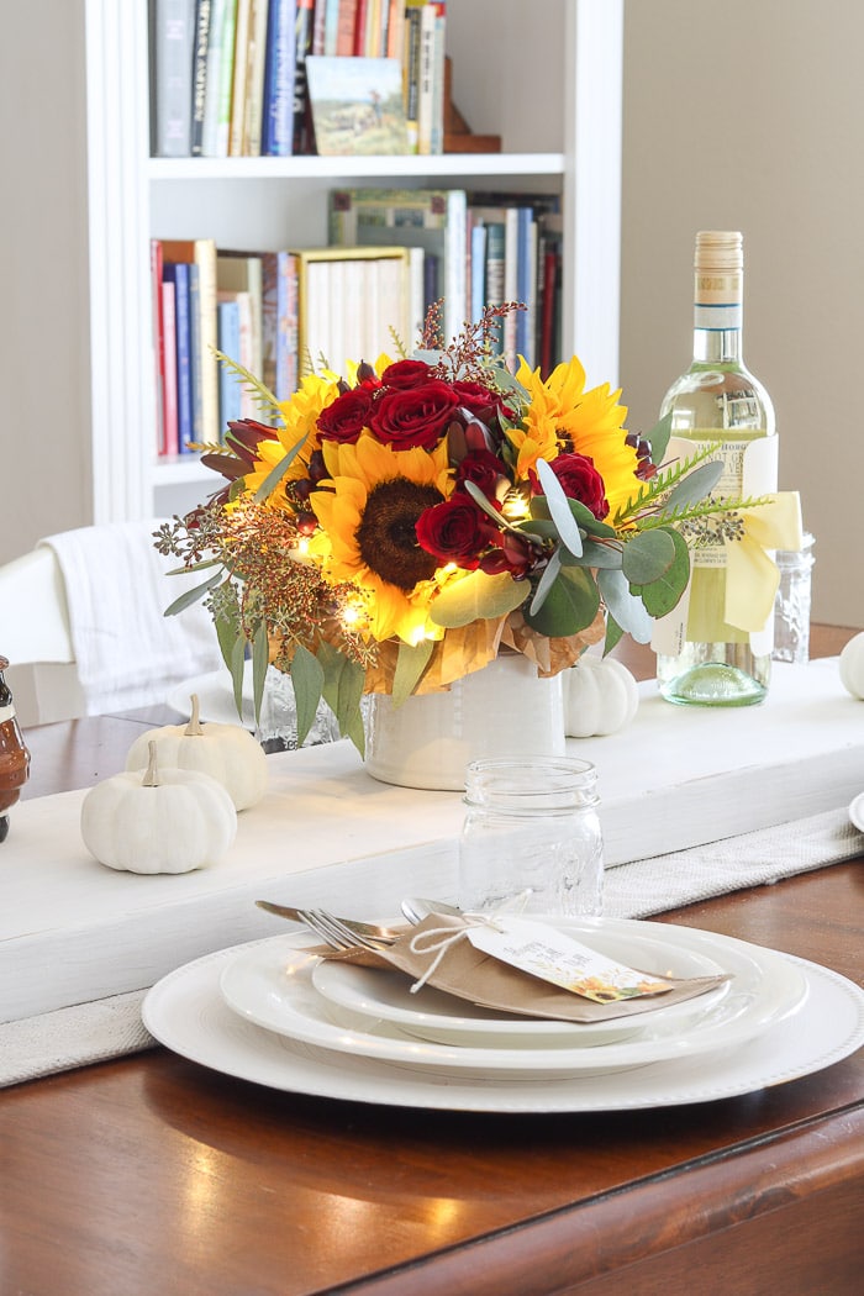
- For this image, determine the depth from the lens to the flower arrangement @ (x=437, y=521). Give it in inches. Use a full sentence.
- Seen from the camera, the flower arrangement @ (x=437, y=521) lies at a depth of 61.3 inches.
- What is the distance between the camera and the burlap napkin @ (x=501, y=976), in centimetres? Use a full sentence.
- Looking through the camera, the burlap napkin @ (x=501, y=976) is about 130.3 centimetres away.
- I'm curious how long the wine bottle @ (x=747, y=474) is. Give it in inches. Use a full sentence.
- The longest side of the wine bottle @ (x=747, y=474) is approximately 12.1 inches.
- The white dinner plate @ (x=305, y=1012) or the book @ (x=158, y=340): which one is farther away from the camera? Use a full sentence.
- Between the white dinner plate @ (x=305, y=1012) and the book @ (x=158, y=340), the more distant from the lens is the book.
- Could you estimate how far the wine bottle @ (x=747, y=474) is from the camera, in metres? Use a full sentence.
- From the lens, the wine bottle @ (x=747, y=474) is about 1.810 metres away.
